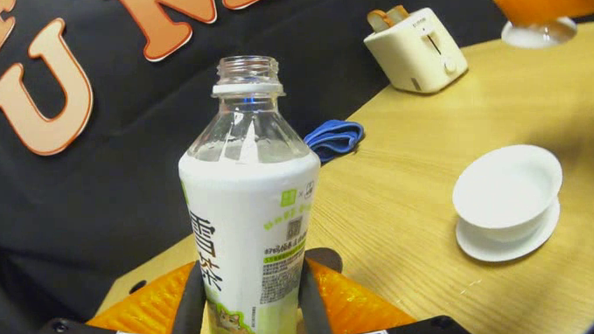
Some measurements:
[request] Which one's nearer, the point at 288,290 or the point at 325,107?
[reply] the point at 288,290
[request] Which one's nearer, the point at 254,216 or the point at 45,267?
[reply] the point at 254,216
[request] Which one's nearer, the point at 174,277 or the point at 109,16?
[reply] the point at 174,277
[request] Give me the range from the camera to the point at 25,232. Use inches.
[reply] 16.9 inches
